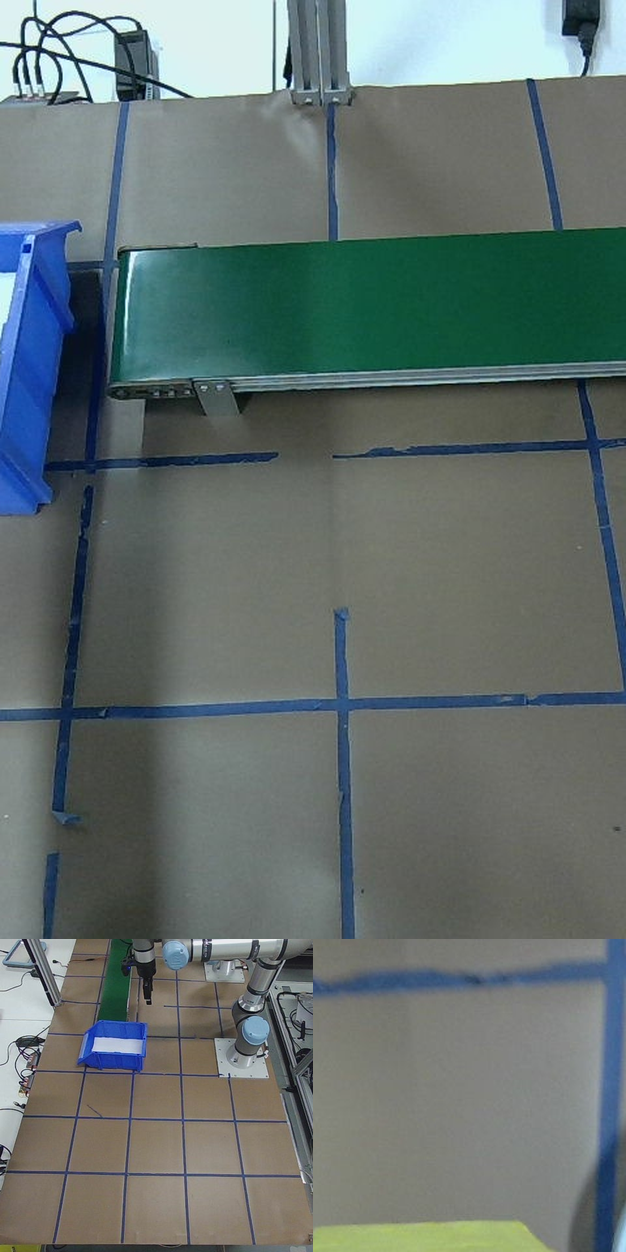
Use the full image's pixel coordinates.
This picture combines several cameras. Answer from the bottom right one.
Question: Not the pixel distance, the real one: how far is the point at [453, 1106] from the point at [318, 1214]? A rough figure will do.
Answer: Approximately 9 cm.

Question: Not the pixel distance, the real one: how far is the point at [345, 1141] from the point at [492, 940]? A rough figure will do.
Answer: Approximately 12 cm.

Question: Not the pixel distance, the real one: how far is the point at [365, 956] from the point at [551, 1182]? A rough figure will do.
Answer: Approximately 15 cm.

